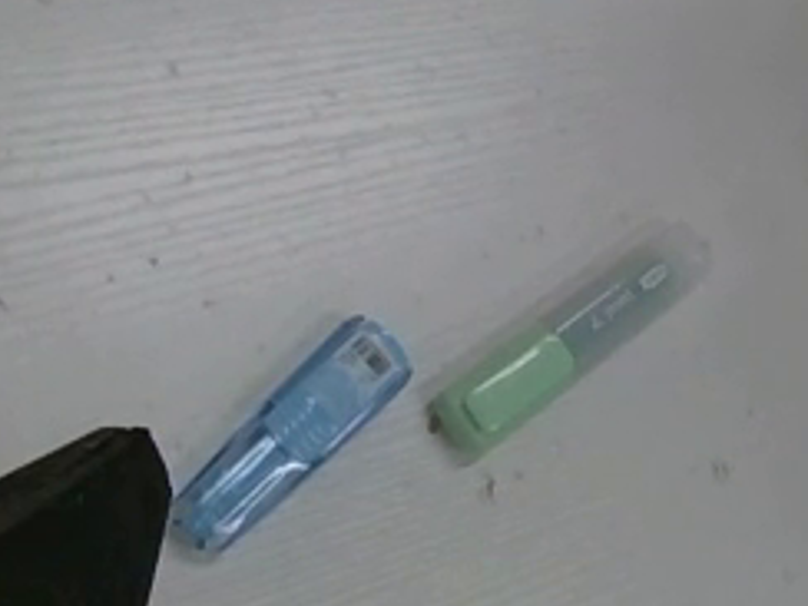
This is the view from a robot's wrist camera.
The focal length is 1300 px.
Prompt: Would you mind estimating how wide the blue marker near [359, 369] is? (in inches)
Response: 0.9 inches

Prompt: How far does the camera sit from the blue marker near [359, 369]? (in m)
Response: 0.389 metres

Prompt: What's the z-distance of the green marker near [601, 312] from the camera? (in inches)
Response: 17.5 inches

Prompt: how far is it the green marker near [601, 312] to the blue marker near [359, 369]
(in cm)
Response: 9.3 centimetres

